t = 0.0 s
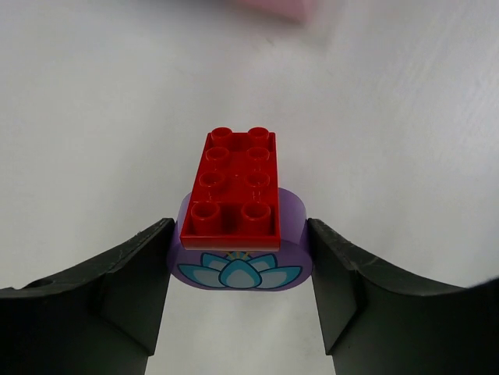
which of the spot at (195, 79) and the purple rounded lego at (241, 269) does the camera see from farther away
the spot at (195, 79)
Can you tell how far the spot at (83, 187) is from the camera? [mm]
about 291 millimeters
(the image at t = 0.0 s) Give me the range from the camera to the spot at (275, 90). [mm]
about 222 millimeters
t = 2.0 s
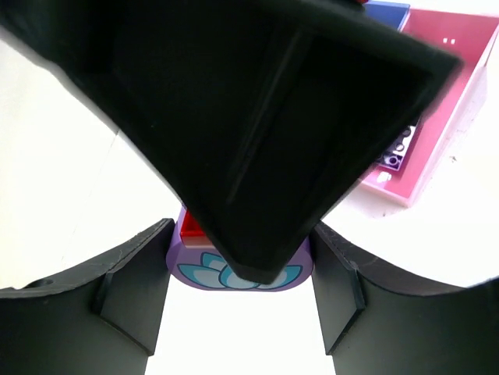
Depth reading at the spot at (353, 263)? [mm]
about 89 millimeters
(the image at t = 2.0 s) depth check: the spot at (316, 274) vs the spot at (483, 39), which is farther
the spot at (483, 39)
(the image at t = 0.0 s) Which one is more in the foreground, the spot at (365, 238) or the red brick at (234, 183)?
the red brick at (234, 183)
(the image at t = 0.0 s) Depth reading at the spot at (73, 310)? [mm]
about 65 millimeters
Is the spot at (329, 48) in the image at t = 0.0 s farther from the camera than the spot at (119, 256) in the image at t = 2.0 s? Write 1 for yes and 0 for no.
1
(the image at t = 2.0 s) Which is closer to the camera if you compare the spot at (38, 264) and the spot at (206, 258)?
the spot at (206, 258)
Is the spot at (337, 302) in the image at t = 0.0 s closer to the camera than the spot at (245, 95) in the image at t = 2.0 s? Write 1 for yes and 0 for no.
0
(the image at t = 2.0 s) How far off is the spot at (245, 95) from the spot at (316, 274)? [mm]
about 89 millimeters
